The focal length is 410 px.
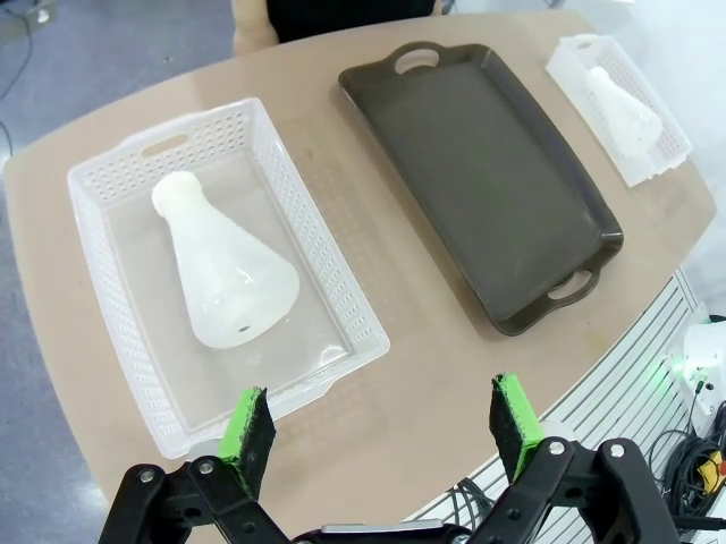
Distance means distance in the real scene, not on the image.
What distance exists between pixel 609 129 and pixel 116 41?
1.93 metres

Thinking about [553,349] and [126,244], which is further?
[553,349]

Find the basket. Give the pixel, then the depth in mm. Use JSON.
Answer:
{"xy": [103, 170], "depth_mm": 342}

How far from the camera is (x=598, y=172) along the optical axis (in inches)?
22.83

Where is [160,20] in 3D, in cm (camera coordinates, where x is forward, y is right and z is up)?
(148.0, -93.8, 118.9)

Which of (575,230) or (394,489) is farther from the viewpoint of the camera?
(575,230)

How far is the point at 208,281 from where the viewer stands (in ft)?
1.02

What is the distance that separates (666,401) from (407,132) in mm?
750

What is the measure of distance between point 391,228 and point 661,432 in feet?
2.36

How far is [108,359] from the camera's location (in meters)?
0.35

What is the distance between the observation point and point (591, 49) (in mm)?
647

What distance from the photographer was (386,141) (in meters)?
0.49

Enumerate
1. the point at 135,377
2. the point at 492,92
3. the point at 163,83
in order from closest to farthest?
the point at 135,377 → the point at 163,83 → the point at 492,92

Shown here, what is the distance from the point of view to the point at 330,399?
39.4 cm

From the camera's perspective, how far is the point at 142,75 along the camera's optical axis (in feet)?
4.54

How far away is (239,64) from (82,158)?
23.9 centimetres

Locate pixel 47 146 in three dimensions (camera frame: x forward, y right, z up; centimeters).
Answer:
(39.0, -39.8, 16.4)

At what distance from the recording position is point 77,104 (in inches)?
50.63
